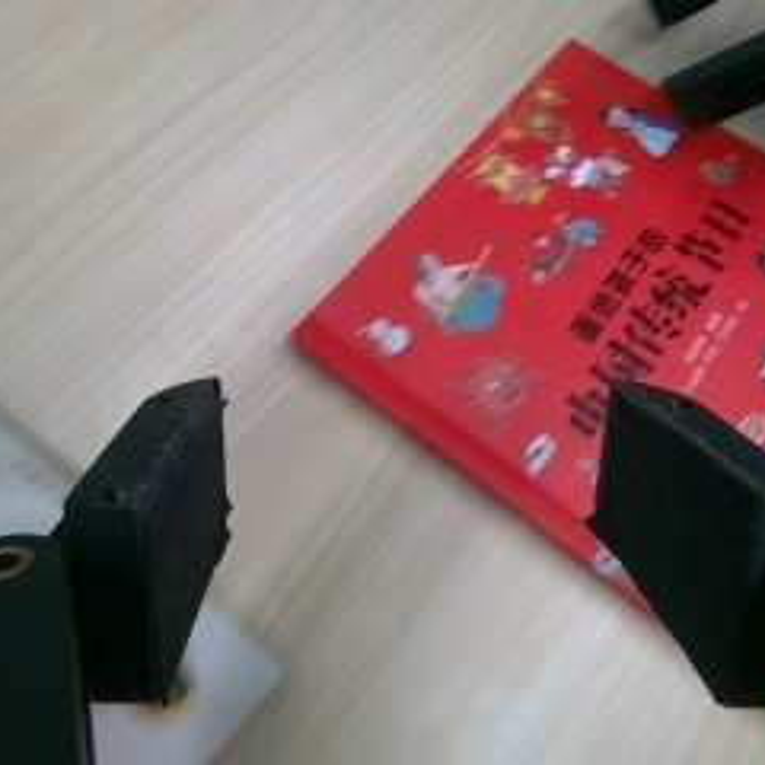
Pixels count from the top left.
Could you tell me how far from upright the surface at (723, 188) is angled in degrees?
89
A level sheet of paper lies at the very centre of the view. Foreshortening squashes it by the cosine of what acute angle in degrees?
23
